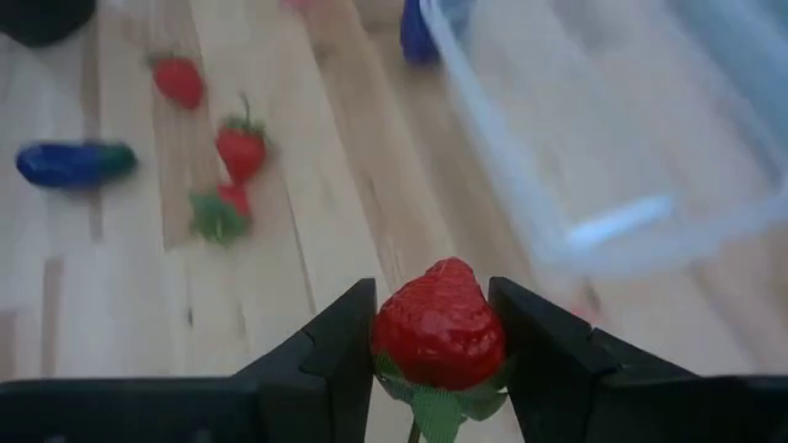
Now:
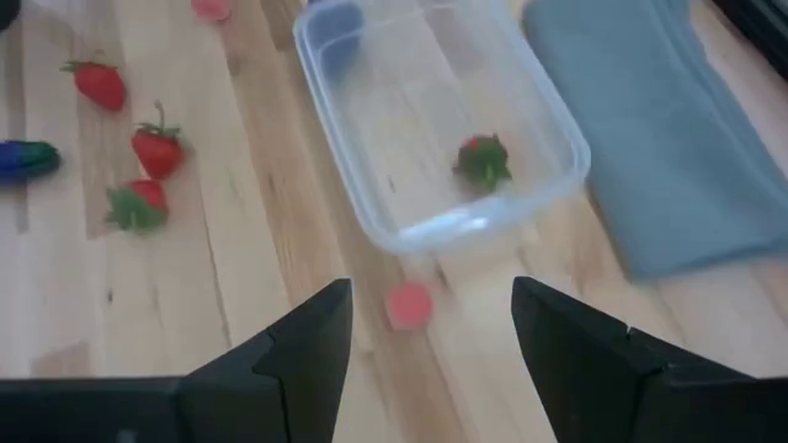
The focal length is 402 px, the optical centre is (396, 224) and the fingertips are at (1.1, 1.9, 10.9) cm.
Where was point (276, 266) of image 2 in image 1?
[381, 282]
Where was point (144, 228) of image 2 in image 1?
[228, 237]
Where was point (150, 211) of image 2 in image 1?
[236, 218]
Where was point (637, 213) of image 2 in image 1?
out of view
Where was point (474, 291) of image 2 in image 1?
[630, 311]
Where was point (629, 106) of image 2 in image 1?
out of view
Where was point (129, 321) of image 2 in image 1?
[213, 347]
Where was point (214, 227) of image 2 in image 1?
[306, 236]
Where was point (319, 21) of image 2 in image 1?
out of view
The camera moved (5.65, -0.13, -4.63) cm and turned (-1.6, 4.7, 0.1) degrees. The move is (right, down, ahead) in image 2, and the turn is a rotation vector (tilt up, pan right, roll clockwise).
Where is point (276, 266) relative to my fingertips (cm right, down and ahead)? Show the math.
Match in image 1: (381, 282)
Lens distortion: small
Without the rotation = (381, 282) rotated by (1.6, -4.7, -0.1) degrees = (348, 271)
Disparity in x = 348 − 276 = 72 px
Pixels from centre = 348 − 396 = -48 px
Depth = (focal length × move right − pixels from centre × move ahead) / disparity = (402 × 5.65 − (-48) × (-4.63)) / 72 = (2271.3 − 222.24) / 72 = 2049.06 / 72 = 28.5 cm
Right of the camera = (x − centre x) × depth / focal length = (276 − 396) × 28.5 / 402 = -8.5 cm
Down from the camera = (y − centre y) × depth / focal length = (266 − 224) × 28.5 / 402 = 3.0 cm
Offset = (right, down, depth) − fingertips = (-8.5, 3.0, 28.5) − (1.1, 1.9, 10.9) = (-9.6, 1.1, 17.6) cm
Between the fingers? no
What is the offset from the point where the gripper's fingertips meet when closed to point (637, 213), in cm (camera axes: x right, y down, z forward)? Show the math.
Match in image 1: out of view, so can't triangulate
Estimated depth ≈ 26.0 cm
Right of the camera = (x − centre x) × depth / focal length = (637 − 396) × 26.0 / 402 = 15.6 cm
Down from the camera = (y − centre y) × depth / focal length = (213 − 224) × 26.0 / 402 = -0.7 cm
Offset = (right, down, depth) − fingertips = (15.6, -0.7, 26.0) − (1.1, 1.9, 10.9) = (14.5, -2.6, 15.1) cm
Between the fingers? no
